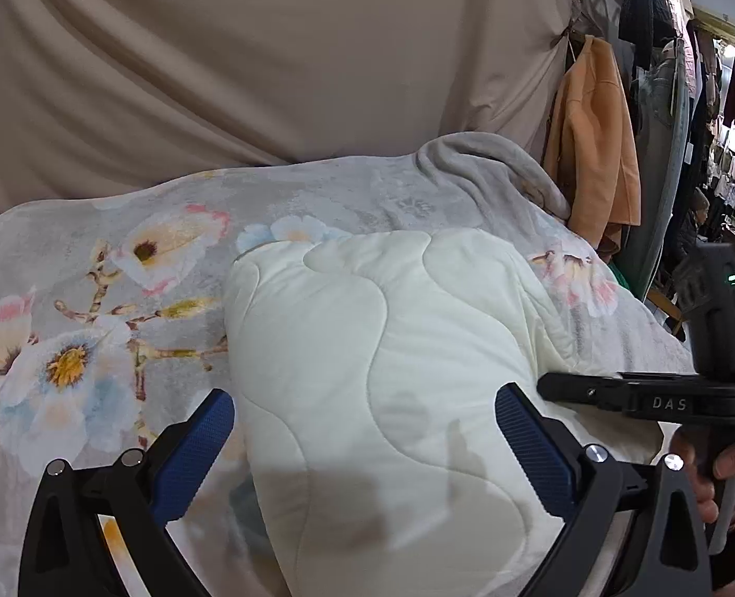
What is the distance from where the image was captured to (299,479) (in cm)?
14.2

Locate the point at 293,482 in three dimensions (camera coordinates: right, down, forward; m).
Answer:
(-0.037, 0.093, 0.142)

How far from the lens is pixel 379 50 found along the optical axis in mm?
448

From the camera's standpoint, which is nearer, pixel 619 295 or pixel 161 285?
pixel 161 285

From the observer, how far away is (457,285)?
8.97 inches

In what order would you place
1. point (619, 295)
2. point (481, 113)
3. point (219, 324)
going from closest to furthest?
point (219, 324)
point (619, 295)
point (481, 113)

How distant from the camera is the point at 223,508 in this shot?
0.182 metres

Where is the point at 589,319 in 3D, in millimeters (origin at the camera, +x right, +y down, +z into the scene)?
(334, 32, 403)

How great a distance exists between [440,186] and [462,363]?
0.490 meters

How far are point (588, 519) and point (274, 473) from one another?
0.485ft

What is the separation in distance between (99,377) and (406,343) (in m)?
0.311

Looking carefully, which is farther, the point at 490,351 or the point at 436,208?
the point at 436,208

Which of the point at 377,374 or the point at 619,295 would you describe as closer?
the point at 377,374

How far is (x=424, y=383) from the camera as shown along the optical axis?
17.3 cm

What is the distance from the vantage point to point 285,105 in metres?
0.470

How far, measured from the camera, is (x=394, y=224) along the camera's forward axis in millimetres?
506

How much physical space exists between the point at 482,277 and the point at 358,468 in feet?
0.534

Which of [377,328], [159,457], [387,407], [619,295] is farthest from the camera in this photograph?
[619,295]

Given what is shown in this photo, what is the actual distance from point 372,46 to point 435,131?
0.858 ft

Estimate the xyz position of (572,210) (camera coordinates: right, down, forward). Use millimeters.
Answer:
(499, -212, 651)

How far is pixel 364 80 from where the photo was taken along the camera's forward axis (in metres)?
0.489

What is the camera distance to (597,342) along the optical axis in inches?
14.66

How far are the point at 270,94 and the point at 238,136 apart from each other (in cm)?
9.4
